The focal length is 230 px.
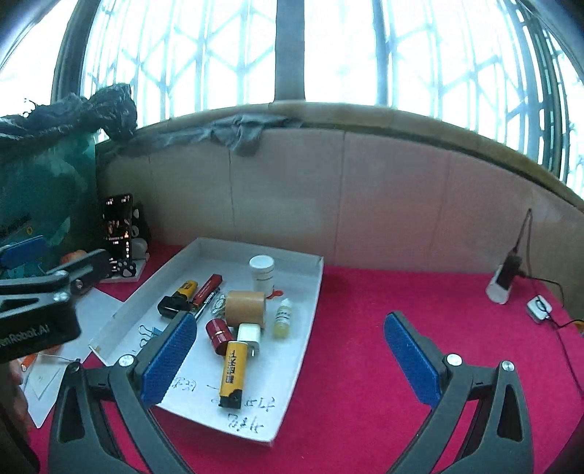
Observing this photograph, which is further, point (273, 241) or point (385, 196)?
point (273, 241)

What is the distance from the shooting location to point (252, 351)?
0.248 metres

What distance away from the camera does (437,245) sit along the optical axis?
378 millimetres

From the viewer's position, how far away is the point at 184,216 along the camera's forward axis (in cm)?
43.3

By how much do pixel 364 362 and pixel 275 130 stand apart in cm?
36.8

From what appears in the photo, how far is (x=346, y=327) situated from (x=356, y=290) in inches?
3.55

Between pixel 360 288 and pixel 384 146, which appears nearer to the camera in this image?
pixel 384 146

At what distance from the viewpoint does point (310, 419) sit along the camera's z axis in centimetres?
18.1

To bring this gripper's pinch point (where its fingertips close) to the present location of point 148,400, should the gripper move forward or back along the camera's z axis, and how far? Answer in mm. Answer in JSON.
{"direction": "back", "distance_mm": 76}

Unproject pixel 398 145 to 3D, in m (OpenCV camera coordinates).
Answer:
(0.178, -0.167, 0.313)

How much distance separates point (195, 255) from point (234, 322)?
209 millimetres

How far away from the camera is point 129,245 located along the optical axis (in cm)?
35.4

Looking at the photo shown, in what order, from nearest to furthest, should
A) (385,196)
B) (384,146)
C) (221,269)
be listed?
(384,146) < (385,196) < (221,269)

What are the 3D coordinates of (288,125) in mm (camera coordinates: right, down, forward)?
(-3, -205, 341)

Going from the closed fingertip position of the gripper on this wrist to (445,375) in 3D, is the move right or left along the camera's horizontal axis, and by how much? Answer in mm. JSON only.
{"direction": "right", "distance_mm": 54}

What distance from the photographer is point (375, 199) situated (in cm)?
36.3

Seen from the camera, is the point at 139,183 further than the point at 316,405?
Yes

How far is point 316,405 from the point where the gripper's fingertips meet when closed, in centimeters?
15.1

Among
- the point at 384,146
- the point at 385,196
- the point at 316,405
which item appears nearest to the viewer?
the point at 316,405

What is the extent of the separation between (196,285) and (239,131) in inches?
10.41

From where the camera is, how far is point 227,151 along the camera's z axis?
36.0 centimetres

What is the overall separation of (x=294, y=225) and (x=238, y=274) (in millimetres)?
133

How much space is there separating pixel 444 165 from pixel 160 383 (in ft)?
1.479

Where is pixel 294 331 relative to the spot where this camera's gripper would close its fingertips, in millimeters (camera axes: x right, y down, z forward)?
(5, 78, 159)

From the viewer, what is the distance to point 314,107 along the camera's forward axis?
336 mm

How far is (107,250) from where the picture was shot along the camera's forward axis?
0.342 meters

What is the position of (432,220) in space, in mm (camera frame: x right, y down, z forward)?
(266, -50, 359)
